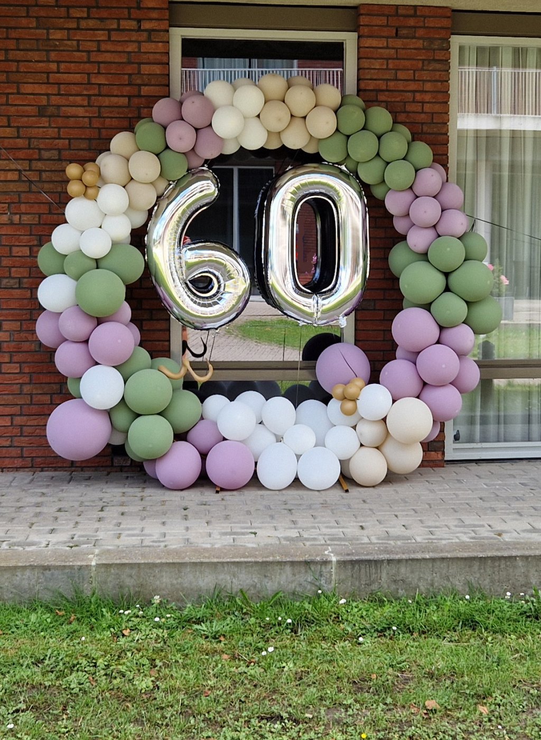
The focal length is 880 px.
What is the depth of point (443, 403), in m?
5.45
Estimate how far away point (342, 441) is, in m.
5.49
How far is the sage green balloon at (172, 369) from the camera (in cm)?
552.3
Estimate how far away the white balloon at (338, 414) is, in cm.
559.8
